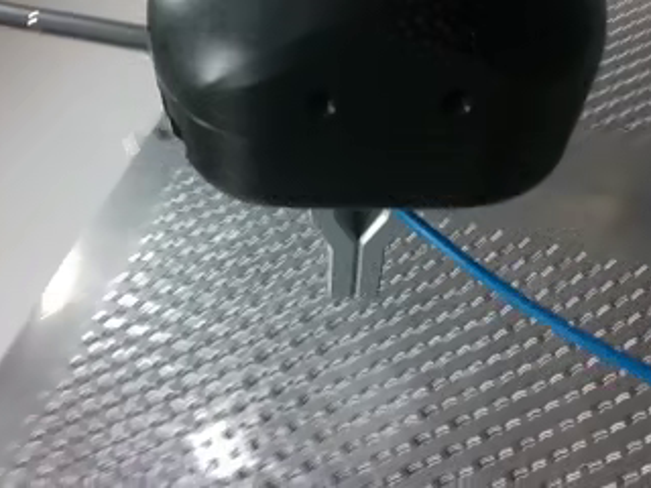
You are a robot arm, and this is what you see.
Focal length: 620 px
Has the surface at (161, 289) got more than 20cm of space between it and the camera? Yep
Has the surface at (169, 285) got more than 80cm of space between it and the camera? Nope
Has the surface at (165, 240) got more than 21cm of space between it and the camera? Yep
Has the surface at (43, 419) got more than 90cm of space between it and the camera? Nope
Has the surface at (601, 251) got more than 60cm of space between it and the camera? Nope
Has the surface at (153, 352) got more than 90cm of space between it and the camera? Nope
